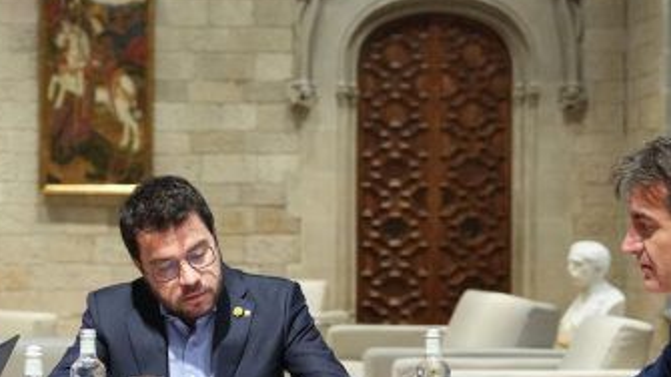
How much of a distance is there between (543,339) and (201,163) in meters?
4.55

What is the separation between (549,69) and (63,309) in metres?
4.01

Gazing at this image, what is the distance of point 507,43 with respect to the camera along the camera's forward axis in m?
11.8

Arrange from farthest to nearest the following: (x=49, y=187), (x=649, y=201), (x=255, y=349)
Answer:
(x=49, y=187) > (x=255, y=349) > (x=649, y=201)

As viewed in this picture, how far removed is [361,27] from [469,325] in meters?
3.99

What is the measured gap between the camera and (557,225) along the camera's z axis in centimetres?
1158

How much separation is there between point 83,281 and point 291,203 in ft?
5.39

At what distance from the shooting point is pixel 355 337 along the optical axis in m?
9.25

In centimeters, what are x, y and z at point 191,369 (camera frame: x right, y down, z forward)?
(-35, 44, 373)

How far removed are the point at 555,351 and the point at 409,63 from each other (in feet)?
16.4

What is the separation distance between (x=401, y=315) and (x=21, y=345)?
5608 millimetres

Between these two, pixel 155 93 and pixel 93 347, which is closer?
pixel 93 347

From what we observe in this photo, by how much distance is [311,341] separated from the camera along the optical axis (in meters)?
3.77

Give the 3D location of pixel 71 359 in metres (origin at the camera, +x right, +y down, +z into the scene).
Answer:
(-0.62, 0.40, 3.60)

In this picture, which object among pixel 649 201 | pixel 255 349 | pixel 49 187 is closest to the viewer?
pixel 649 201

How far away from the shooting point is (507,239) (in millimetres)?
11777

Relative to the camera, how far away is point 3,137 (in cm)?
1119

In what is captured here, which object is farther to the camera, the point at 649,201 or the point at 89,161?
the point at 89,161

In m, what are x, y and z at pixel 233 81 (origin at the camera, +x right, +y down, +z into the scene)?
(-0.75, -0.79, 11.43)

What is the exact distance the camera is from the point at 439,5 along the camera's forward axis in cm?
1172

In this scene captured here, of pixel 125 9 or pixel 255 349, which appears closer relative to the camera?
pixel 255 349

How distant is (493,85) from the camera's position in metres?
11.8

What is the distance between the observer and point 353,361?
8.99m
